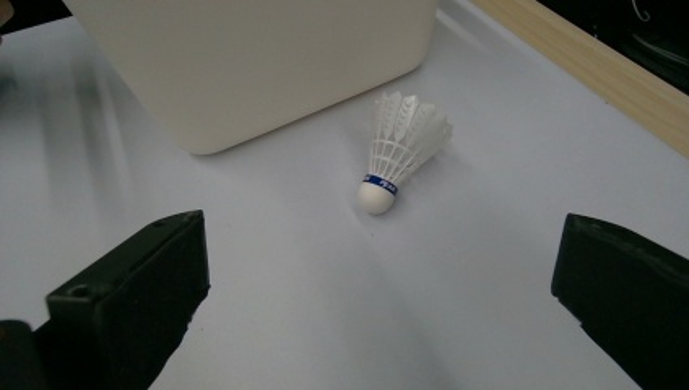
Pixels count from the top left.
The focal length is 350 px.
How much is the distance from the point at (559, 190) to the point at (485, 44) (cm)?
Approximately 17.6 cm
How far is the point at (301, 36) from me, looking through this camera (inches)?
Approximately 9.3 in
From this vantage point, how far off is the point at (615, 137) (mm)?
Approximately 285 mm
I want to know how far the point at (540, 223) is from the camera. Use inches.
Approximately 9.8 in
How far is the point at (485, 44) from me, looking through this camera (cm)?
Approximately 35.5 cm
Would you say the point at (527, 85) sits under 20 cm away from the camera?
No
